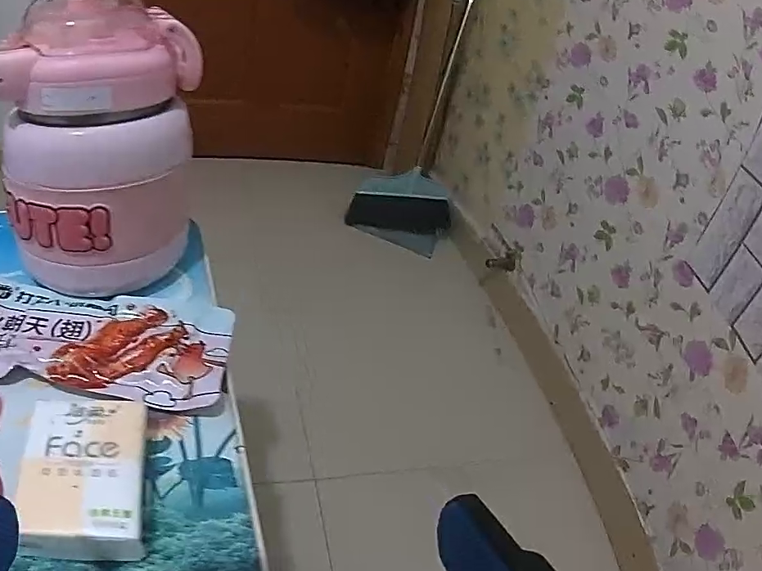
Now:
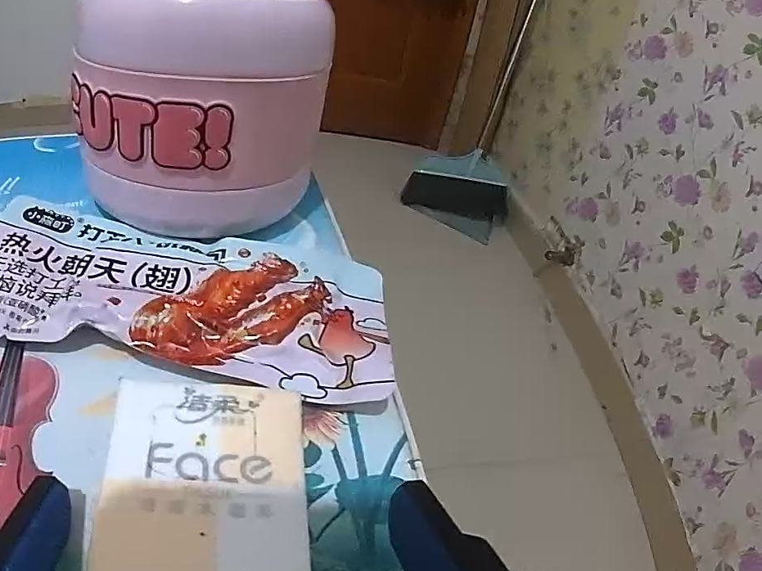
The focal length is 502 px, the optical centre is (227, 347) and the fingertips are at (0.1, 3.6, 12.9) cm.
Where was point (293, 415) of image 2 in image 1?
[138, 417]
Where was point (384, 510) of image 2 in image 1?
[211, 479]
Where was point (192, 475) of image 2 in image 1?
[71, 454]
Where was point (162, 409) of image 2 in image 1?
[58, 416]
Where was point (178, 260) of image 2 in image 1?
[83, 316]
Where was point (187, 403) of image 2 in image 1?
[72, 412]
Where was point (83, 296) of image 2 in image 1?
[17, 346]
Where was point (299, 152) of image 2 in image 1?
[167, 229]
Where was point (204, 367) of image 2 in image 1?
[94, 390]
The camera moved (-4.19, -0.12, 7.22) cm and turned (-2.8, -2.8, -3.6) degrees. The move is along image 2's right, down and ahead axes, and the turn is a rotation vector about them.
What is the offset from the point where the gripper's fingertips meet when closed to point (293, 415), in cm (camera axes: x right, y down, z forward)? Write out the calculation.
Match in image 1: (138, 417)
Lens distortion: small
With the camera's turn undone = (138, 417) rotated by (2.8, 2.8, 3.6) degrees = (160, 387)
Parallax in x = 160 - 293 = -133 px
Pixels from centre = 160 - 227 = -67 px
Depth = (focal length * move right - pixels from centre * move ahead) / parallax = (502 * (-4.19) - (-67) * 7.22) / (-133) = (-2103.38 - (-483.74)) / (-133) = -1619.64 / (-133) = 12.2 cm
Right of the camera = (x - centre x) * depth / focal length = (293 - 227) * 12.2 / 502 = 1.6 cm
Down from the camera = (y - centre y) * depth / focal length = (415 - 347) * 12.2 / 502 = 1.7 cm
Offset = (right, down, depth) - fingertips = (1.6, 1.7, 12.2) - (0.1, 3.6, 12.9) = (1.5, -1.9, -0.7) cm
Between the fingers? no
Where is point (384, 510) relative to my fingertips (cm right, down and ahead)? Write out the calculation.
Match in image 1: (211, 479)
Lens distortion: noticeable, but triangulation still works here
With the camera's turn undone = (211, 479) rotated by (2.8, 2.8, 3.6) degrees = (228, 453)
Parallax in x = 228 - 384 = -156 px
Pixels from centre = 228 - 227 = 1 px
Depth = (focal length * move right - pixels from centre * move ahead) / parallax = (502 * (-4.19) - 1 * 7.22) / (-156) = (-2103.38 - 7.22) / (-156) = -2110.6 / (-156) = 13.5 cm
Right of the camera ~ 4.5 cm
Down from the camera ~ 4.7 cm
Offset = (right, down, depth) - fingertips = (4.5, 4.7, 13.5) - (0.1, 3.6, 12.9) = (4.4, 1.1, 0.6) cm
Between the fingers? maybe
